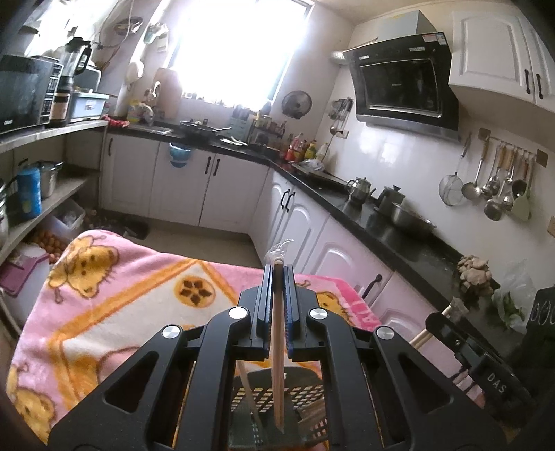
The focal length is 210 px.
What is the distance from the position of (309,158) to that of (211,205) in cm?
95.0

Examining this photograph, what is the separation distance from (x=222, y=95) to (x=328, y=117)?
1.057 metres

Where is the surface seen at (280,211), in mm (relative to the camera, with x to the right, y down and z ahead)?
(17, -60, 1308)

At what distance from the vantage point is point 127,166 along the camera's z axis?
3.908 ft

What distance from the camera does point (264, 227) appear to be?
4.935 feet

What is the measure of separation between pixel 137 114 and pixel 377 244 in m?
1.902

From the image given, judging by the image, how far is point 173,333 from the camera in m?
0.063

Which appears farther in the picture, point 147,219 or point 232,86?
point 232,86

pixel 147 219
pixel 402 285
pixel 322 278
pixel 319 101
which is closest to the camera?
pixel 402 285

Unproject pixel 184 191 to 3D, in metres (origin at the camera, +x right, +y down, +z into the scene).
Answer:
(-0.663, -0.215, 1.424)

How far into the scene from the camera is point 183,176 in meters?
1.370

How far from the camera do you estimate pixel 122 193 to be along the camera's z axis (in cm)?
125.8

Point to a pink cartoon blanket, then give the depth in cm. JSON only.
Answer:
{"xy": [121, 298], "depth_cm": 30.8}

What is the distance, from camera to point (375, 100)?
1.223 m

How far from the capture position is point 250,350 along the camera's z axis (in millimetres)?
65

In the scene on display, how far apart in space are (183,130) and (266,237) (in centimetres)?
97.2

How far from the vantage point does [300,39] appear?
159.7cm

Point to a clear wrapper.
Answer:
[277,347]

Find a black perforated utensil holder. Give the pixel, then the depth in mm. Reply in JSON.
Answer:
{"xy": [305, 398], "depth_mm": 200}
